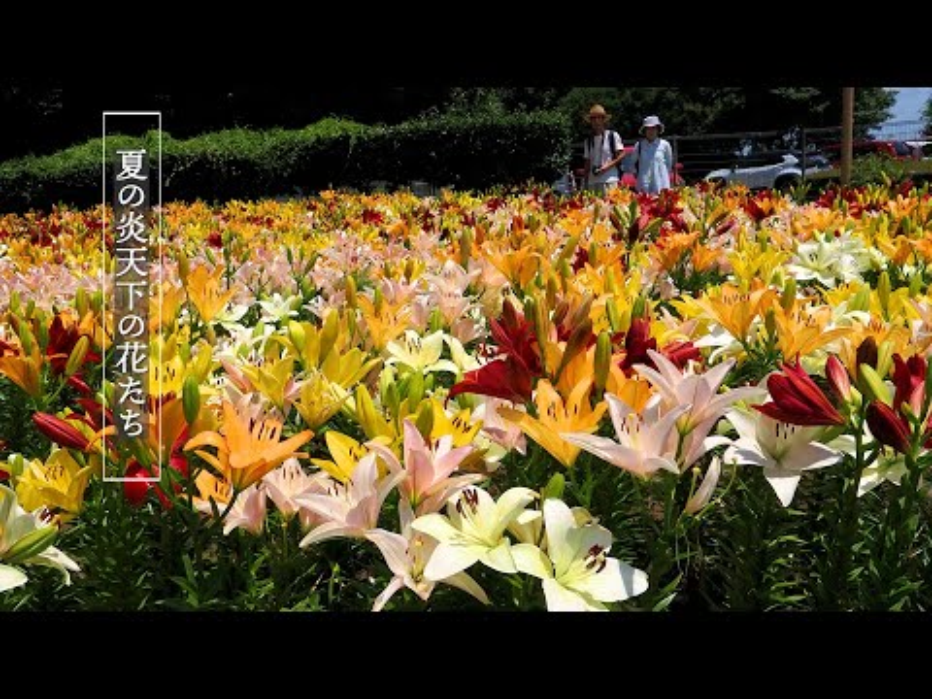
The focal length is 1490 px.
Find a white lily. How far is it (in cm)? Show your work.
Pixel: (577, 564)
Edge pixels: (515, 544), (626, 599)
Apparent size = sqrt((626 - 515)**2 + (599 - 544)**2) = 124 px
Physical size ~ 15.2 cm
Distance = focal length * physical size / apparent size = 1490 * 15.2 / 124 = 182.6 cm
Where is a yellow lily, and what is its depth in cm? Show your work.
Pixel: (558, 418)
Edge pixels: (501, 416), (606, 408)
Apparent size = sqrt((606 - 501)**2 + (416 - 408)**2) = 105 px
Physical size ~ 13.9 cm
Distance = focal length * physical size / apparent size = 1490 * 13.9 / 105 = 197.2 cm
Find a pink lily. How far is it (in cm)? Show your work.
Pixel: (635, 437)
Edge pixels: (560, 435), (674, 433)
Apparent size = sqrt((674 - 560)**2 + (435 - 433)**2) = 114 px
Physical size ~ 14.7 cm
Distance = focal length * physical size / apparent size = 1490 * 14.7 / 114 = 192.1 cm
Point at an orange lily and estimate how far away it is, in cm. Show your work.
Pixel: (247, 445)
Edge pixels: (185, 447), (311, 435)
Apparent size = sqrt((311 - 185)**2 + (447 - 435)**2) = 127 px
Physical size ~ 16.2 cm
Distance = focal length * physical size / apparent size = 1490 * 16.2 / 127 = 190.1 cm
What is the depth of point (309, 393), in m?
2.23
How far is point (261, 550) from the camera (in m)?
2.06
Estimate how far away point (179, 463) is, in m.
1.99
